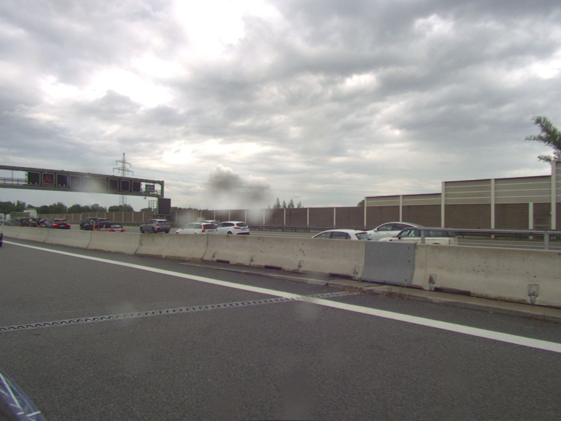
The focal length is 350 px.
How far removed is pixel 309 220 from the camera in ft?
139

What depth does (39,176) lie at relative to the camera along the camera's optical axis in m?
49.8

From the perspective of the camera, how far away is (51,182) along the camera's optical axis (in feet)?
167

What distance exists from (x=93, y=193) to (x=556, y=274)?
6058cm

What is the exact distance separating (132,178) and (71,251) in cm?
4865

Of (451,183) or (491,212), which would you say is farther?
(451,183)

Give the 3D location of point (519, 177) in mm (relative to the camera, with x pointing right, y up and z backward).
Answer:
(19007, 2532, -27694)

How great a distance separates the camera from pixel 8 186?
155 ft

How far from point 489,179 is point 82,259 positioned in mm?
29928

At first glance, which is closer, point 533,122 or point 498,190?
point 498,190

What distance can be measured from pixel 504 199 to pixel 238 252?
2683 cm

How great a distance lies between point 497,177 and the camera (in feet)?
93.7

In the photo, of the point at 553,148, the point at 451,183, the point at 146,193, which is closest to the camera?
the point at 451,183

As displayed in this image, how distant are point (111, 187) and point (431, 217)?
160ft

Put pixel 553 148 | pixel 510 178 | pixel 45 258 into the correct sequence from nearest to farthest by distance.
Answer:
pixel 45 258 → pixel 510 178 → pixel 553 148

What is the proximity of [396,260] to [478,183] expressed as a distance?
1077 inches

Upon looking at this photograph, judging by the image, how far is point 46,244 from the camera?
18.9m

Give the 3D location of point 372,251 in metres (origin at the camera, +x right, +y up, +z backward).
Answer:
(1.90, -0.82, -7.21)

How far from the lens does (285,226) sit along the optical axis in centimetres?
4542

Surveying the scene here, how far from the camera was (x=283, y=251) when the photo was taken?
8.80 metres

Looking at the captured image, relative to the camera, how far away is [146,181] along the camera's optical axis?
61983 mm

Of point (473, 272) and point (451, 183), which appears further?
point (451, 183)

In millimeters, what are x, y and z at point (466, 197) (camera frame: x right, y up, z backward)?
(16178, 1107, -30267)
